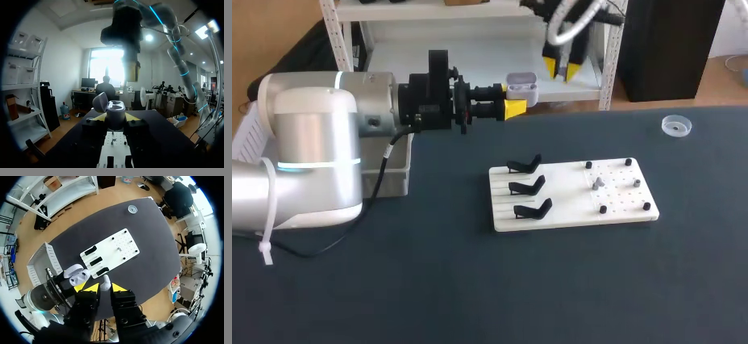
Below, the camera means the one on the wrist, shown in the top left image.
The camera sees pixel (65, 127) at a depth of 116 cm.
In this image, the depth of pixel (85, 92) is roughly 213 cm.
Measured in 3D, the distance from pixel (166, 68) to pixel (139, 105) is 208 cm.
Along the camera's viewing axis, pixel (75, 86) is 251 cm out.
